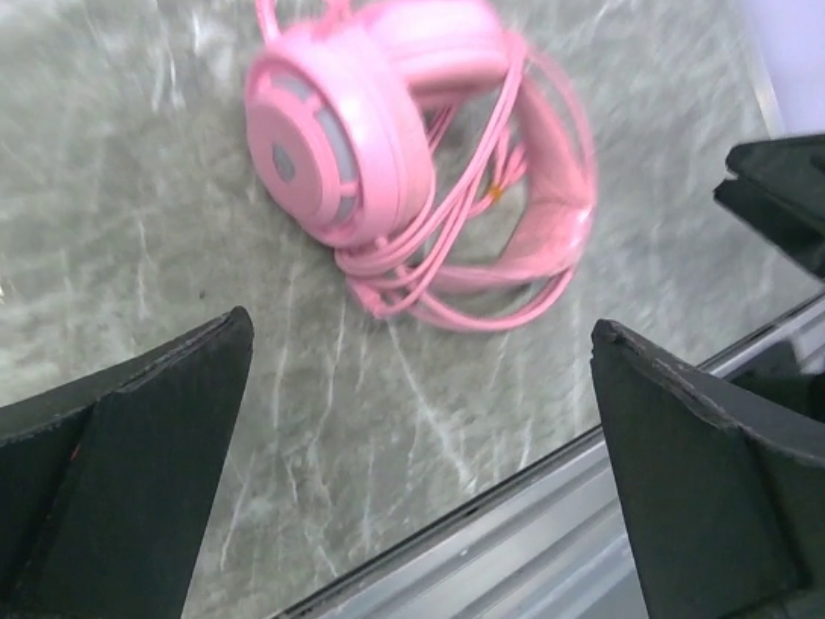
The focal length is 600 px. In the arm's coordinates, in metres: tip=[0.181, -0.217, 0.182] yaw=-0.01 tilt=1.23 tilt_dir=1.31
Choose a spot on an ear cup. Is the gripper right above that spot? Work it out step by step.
Ear cup: pixel (444, 43)
Going straight down, the gripper lands at: (230, 370)
Error right in the picture ≈ 0.054 m
Error up in the picture ≈ 0.147 m
Picture right, in the arm's axes = (cos(yaw), sin(yaw)) = (cos(-0.01), sin(-0.01)) = (1.000, -0.010)
Picture up, in the arm's axes = (-sin(yaw), cos(yaw)) = (0.010, 1.000)
Move = error right × picture right + error up × picture up = 0.054 × (1.000, -0.010) + 0.147 × (0.010, 1.000) = (0.055, 0.146) m
Goal = tip + move = (0.181, -0.217) + (0.055, 0.146) = (0.236, -0.071) m
Distance to move = √(0.055² + 0.146²) = 0.156 m
Lined up (within 0.02 m)? 0.156 ≥ 0.02, so no
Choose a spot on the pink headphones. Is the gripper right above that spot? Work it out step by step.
Pink headphones: pixel (344, 82)
Going straight down, the gripper lands at: (230, 370)
Error right in the picture ≈ 0.006 m
Error up in the picture ≈ 0.108 m
Picture right, in the arm's axes = (cos(yaw), sin(yaw)) = (cos(-0.01), sin(-0.01)) = (1.000, -0.010)
Picture up, in the arm's axes = (-sin(yaw), cos(yaw)) = (0.010, 1.000)
Move = error right × picture right + error up × picture up = 0.006 × (1.000, -0.010) + 0.108 × (0.010, 1.000) = (0.007, 0.108) m
Goal = tip + move = (0.181, -0.217) + (0.007, 0.108) = (0.188, -0.109) m
Distance to move = √(0.007² + 0.108²) = 0.108 m
Lined up (within 0.02 m)? 0.108 ≥ 0.02, so no
